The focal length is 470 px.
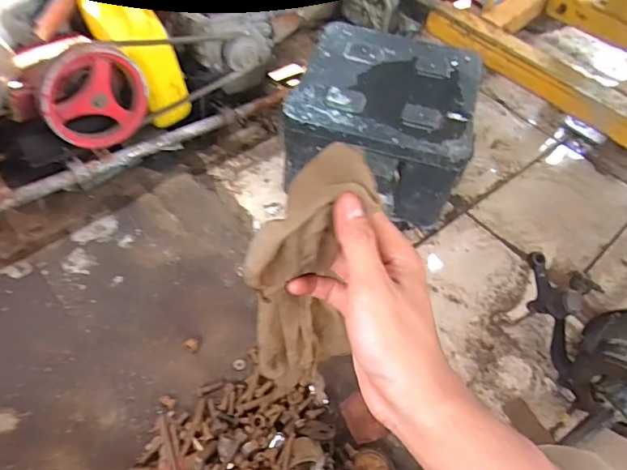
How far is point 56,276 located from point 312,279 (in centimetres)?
75.4

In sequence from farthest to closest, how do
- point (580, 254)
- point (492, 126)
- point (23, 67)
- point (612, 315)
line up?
point (492, 126), point (580, 254), point (23, 67), point (612, 315)

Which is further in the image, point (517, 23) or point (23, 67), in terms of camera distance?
point (517, 23)

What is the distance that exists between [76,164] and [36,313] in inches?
11.29

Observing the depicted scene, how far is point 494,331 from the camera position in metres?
0.893

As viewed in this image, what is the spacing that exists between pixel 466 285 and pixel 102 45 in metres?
0.813

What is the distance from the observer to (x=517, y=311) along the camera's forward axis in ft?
2.996

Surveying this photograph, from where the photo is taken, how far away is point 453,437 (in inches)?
9.21

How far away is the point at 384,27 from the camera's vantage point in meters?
1.361

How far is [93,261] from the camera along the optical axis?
914 millimetres

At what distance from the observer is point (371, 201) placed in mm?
266

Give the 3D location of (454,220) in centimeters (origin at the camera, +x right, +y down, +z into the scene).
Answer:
(32.0, -3.4, 105.5)

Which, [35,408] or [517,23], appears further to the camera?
[517,23]

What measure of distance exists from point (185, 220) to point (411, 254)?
2.573 feet

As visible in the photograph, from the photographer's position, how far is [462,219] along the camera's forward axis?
1055 millimetres

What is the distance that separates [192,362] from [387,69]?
2.307ft

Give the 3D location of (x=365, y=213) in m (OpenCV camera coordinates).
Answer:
(0.030, -0.012, 0.271)

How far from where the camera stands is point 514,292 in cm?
94.8

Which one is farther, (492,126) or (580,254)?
(492,126)

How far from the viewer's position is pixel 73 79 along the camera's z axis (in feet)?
2.691

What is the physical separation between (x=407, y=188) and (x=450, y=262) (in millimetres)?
184

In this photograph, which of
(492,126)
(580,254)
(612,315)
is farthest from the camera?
(492,126)

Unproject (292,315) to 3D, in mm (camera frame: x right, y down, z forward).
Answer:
(-16, 62, 357)
